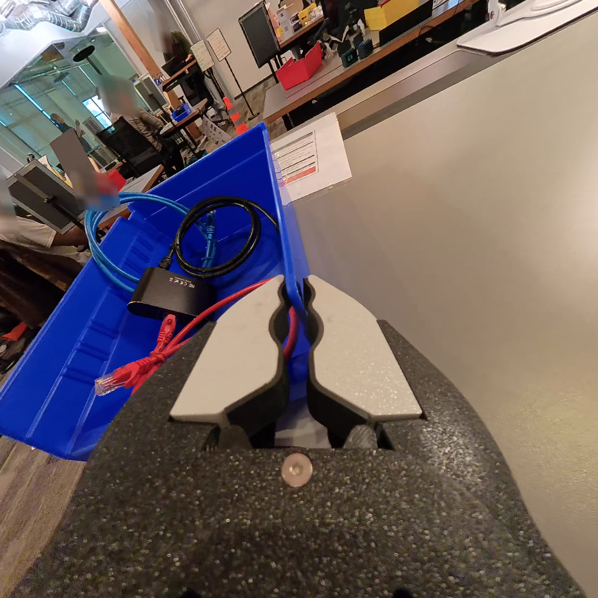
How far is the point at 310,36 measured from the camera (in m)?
3.00

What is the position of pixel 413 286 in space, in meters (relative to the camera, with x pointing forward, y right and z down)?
(0.201, 0.092, -0.010)

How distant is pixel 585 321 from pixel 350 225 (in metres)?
0.20

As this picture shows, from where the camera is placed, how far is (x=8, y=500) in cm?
148.4

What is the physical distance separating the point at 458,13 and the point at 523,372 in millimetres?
1880

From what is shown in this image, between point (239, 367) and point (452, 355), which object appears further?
point (452, 355)

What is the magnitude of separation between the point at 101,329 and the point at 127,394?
0.07 metres

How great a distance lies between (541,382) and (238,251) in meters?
0.32

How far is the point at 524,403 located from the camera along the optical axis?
0.433 feet

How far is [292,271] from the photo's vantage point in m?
0.12

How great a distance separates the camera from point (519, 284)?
168 millimetres

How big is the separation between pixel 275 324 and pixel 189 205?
0.32m

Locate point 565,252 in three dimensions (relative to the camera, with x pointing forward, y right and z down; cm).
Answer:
(16.7, 17.8, -3.1)

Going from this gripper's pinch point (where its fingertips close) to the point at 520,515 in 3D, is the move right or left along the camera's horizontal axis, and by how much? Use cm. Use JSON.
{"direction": "right", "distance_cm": 4.3}

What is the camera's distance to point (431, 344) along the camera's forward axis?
0.17m

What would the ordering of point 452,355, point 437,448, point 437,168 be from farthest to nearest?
point 437,168
point 452,355
point 437,448

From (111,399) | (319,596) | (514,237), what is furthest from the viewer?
(111,399)

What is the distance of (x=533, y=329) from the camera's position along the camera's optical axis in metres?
0.15

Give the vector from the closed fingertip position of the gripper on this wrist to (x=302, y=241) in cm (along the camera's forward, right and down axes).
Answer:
(15.4, 0.5, -5.8)

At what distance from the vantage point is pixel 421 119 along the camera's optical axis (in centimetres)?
34.8

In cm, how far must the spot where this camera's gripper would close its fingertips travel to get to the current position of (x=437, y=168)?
24.0

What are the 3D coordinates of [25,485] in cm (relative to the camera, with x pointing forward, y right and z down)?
(150.5, -163.9, 111.8)

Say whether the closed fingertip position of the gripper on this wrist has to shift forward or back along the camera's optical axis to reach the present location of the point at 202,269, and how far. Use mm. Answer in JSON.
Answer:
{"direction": "forward", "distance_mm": 138}

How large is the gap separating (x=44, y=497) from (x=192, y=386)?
7.174 feet

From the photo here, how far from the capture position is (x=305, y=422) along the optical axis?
0.571 feet

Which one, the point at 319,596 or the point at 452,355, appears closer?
the point at 319,596

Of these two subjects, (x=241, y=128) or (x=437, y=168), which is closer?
(x=437, y=168)
